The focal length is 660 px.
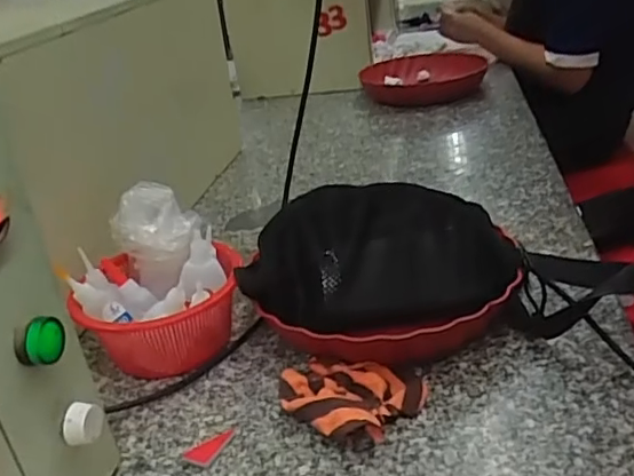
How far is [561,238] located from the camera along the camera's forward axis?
70.3 centimetres

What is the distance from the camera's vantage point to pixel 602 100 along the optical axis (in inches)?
53.58

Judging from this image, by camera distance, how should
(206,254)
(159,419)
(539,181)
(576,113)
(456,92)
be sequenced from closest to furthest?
1. (159,419)
2. (206,254)
3. (539,181)
4. (456,92)
5. (576,113)

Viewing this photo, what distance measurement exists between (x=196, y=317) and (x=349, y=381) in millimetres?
132

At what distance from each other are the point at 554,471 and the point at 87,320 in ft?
1.215

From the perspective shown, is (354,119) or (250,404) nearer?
(250,404)

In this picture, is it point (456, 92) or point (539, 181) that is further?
point (456, 92)

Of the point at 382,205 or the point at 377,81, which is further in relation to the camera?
the point at 377,81

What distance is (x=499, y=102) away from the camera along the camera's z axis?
46.00 inches

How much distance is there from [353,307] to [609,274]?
218mm

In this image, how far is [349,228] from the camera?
0.594m

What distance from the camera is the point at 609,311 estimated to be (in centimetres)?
56.5

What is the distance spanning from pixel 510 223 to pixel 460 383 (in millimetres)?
283

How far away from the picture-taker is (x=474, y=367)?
530 mm

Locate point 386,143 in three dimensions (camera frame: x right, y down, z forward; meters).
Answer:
(0.110, -0.150, 1.044)

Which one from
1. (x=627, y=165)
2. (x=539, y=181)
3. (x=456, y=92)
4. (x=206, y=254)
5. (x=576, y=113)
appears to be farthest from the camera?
(x=627, y=165)

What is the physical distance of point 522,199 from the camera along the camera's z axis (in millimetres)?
794

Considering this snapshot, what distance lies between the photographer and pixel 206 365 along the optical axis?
579mm

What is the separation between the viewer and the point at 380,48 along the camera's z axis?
1447 millimetres

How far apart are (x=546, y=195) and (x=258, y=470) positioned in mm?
511

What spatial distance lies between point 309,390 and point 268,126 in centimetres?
79.6

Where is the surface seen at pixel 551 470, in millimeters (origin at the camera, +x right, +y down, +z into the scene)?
(152, 152, 429)

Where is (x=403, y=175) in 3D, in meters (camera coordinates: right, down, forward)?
(0.121, -0.087, 0.923)
